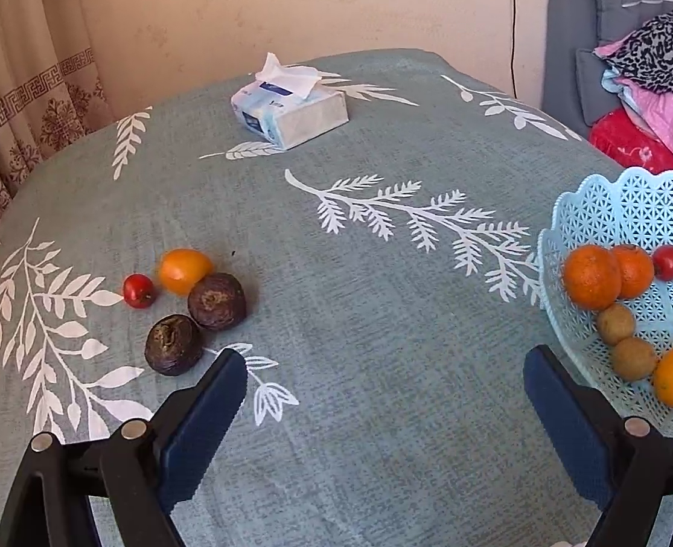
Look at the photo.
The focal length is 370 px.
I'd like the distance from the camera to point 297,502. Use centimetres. about 15.9 cm
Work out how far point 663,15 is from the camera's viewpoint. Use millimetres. about 810 mm
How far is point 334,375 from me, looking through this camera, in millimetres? about 207 mm
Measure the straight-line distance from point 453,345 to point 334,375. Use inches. about 2.8 in
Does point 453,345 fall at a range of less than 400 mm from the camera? yes
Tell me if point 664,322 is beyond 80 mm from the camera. yes
